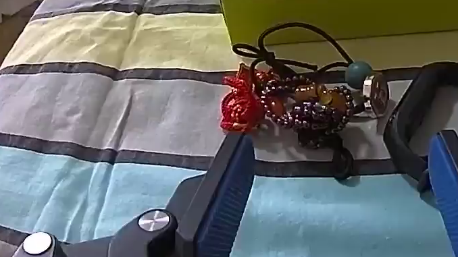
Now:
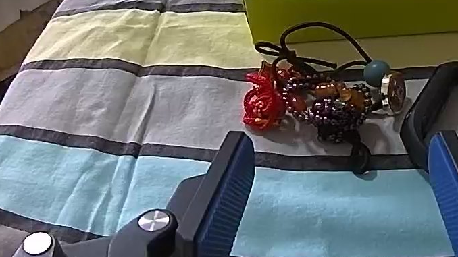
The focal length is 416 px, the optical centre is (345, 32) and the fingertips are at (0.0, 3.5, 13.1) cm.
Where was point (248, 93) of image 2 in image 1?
[226, 97]
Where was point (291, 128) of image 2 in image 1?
[270, 133]
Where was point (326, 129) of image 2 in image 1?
[306, 133]
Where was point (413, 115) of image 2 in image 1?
[397, 118]
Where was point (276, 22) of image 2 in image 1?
[255, 23]
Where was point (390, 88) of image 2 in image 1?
[372, 89]
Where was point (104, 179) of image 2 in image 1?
[80, 186]
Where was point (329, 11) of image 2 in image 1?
[310, 11]
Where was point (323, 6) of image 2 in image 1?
[303, 6]
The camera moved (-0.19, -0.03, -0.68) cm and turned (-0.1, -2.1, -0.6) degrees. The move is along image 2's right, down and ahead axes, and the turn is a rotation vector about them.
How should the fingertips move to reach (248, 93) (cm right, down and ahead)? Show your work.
In image 1: (226, 97)
Lens distortion: small
Without the rotation = (226, 97) rotated by (0.1, 2.1, 0.6) degrees = (242, 94)
Disparity in x = 242 - 248 = -6 px, too small to triangulate
Estimated depth: about 19.8 cm
Right of the camera = (x - centre x) * depth / focal length = (248 - 345) * 19.8 / 416 = -4.6 cm
Down from the camera = (y - centre y) * depth / focal length = (93 - 32) * 19.8 / 416 = 2.9 cm
Offset = (right, down, depth) - fingertips = (-4.6, 2.9, 19.8) - (0.0, 3.5, 13.1) = (-4.6, -0.6, 6.7) cm
Is that point where the fingertips would close? no
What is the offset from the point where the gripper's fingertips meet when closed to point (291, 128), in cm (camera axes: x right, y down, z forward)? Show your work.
In image 1: (270, 133)
Lens distortion: small
Without the rotation = (270, 133) rotated by (0.1, 2.1, 0.6) degrees = (285, 131)
Disparity in x = 285 - 291 = -6 px, too small to triangulate
Estimated depth: about 18.9 cm
Right of the camera = (x - centre x) * depth / focal length = (291 - 345) * 18.9 / 416 = -2.5 cm
Down from the camera = (y - centre y) * depth / focal length = (128 - 32) * 18.9 / 416 = 4.4 cm
Offset = (right, down, depth) - fingertips = (-2.5, 4.4, 18.9) - (0.0, 3.5, 13.1) = (-2.5, 0.9, 5.8) cm
Is that point where the fingertips would close? no
